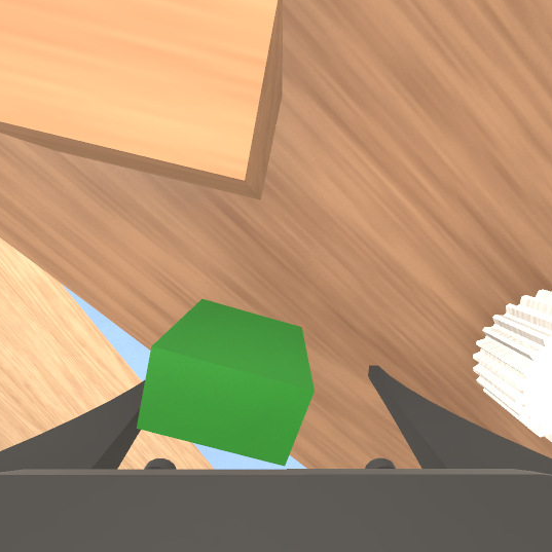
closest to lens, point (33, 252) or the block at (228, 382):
block at (228, 382)
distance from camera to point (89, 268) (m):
0.084
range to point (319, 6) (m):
0.066
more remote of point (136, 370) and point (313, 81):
point (136, 370)
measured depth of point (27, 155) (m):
0.076
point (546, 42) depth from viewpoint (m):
0.066
